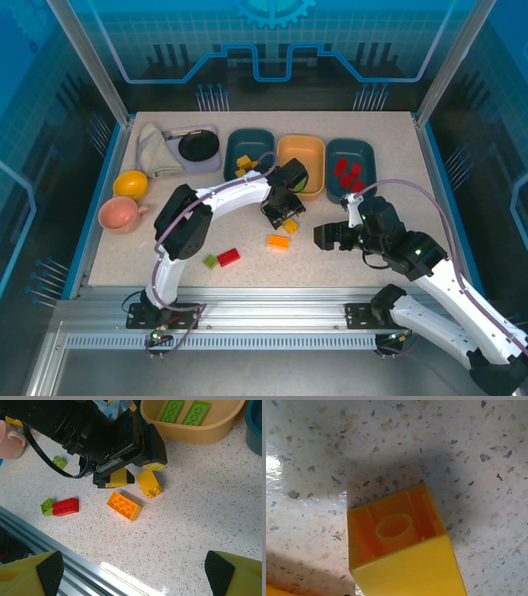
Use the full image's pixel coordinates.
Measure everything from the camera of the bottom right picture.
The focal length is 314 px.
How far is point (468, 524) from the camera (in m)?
0.136
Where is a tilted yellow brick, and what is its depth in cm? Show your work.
Location: (406, 562)
Endpoints: (355, 578), (450, 541)
Apparent size = √((450 − 355)² + (578 − 541)²) = 102 px
Actual size ≈ 3.1 cm
Distance = focal length × actual size / apparent size = 314 × 3.1 / 102 = 9.5 cm
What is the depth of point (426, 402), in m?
0.103
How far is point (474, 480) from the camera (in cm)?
12.5
